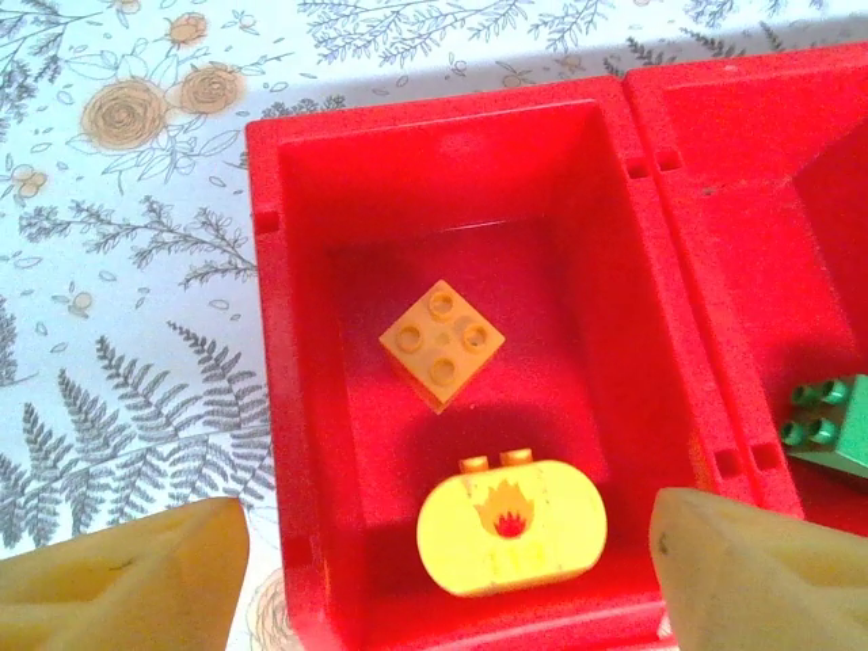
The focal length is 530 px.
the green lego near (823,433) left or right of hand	Right
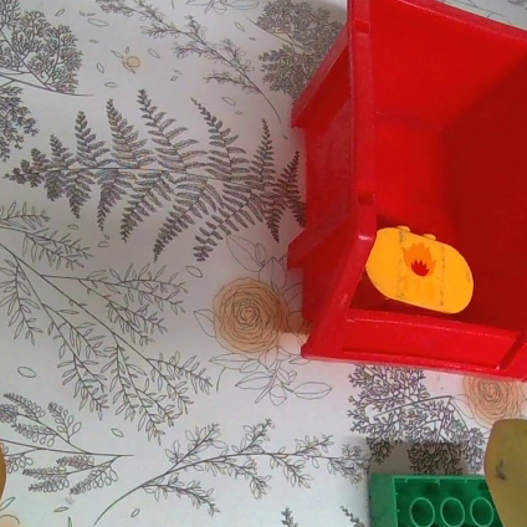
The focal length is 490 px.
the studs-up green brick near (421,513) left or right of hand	Right
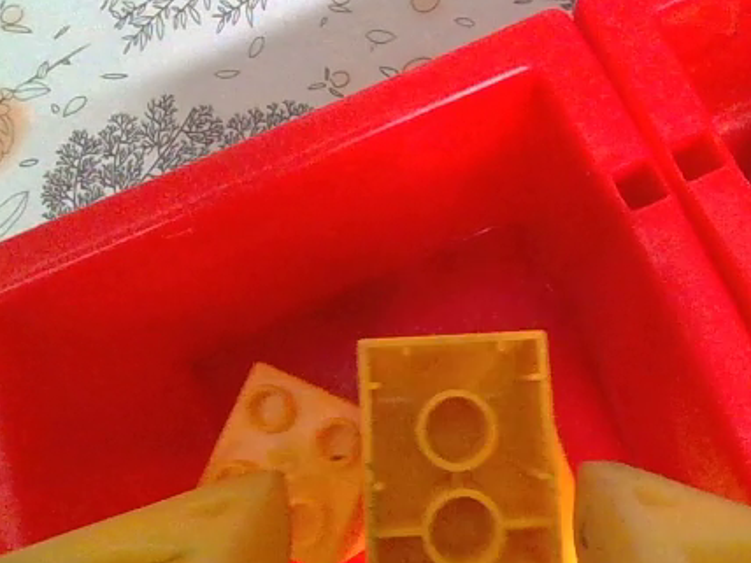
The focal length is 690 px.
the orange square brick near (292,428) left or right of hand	Left
